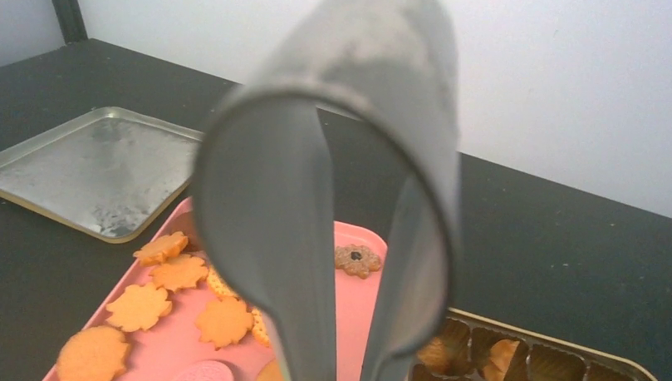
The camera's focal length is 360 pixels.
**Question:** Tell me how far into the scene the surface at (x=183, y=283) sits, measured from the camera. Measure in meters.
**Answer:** About 0.289 meters from the camera.

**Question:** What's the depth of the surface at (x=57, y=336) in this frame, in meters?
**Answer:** 0.259 meters from the camera.

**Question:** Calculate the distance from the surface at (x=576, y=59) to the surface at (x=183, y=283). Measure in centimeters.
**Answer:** Close to 53.0 centimeters.

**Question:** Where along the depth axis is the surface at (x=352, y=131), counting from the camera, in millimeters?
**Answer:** Approximately 554 millimeters.

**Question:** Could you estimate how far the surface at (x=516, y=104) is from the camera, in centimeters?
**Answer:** It's 52.1 centimeters away.

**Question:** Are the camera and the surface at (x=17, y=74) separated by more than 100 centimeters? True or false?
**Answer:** false

